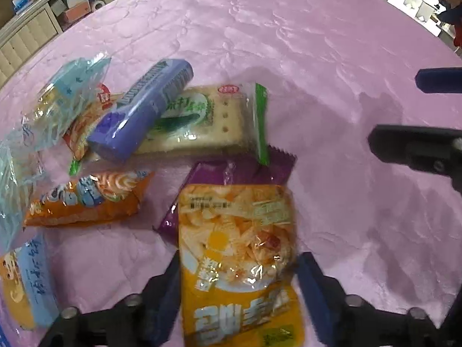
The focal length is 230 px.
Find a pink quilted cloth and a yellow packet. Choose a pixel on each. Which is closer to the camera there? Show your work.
Pink quilted cloth: at (338, 58), depth ~ 16.5 cm
Yellow packet: at (235, 232), depth ~ 9.7 cm
Depths: 9.7 < 16.5
Closer: yellow packet
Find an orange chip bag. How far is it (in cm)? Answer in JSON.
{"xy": [107, 196], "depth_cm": 10.4}
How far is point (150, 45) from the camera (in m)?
0.170
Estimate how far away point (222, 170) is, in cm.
12.1
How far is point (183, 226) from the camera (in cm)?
9.7
